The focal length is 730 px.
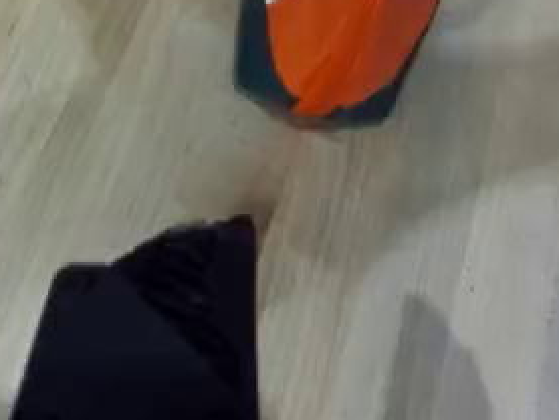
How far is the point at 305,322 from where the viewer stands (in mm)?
321

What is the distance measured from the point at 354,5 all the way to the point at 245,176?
0.092 meters

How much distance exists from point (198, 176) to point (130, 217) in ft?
0.118

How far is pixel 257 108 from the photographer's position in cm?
34.7

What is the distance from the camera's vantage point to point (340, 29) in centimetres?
29.5

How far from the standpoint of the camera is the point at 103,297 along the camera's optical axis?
0.135 meters

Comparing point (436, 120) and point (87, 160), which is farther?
point (436, 120)

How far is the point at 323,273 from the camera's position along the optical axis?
0.329 metres

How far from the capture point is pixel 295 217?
335mm

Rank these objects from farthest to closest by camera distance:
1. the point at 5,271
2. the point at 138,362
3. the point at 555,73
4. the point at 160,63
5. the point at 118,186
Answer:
the point at 555,73
the point at 160,63
the point at 118,186
the point at 5,271
the point at 138,362

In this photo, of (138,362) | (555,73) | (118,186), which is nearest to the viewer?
(138,362)

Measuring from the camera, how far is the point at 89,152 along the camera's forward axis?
12.71 inches

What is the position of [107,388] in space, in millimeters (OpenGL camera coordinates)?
(-27, -28, -115)

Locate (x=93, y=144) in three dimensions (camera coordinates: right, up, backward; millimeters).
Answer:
(-83, 29, -324)

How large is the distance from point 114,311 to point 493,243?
0.256 metres

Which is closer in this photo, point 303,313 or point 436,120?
point 303,313

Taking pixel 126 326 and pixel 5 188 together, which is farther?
pixel 5 188

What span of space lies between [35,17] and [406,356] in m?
0.229

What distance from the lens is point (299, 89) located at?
1.038 feet

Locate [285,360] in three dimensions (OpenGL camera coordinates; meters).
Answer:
(0.002, -0.063, -0.313)

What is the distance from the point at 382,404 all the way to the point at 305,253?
7.2cm

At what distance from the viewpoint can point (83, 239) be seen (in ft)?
1.020

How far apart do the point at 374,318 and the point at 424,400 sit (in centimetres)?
4.1
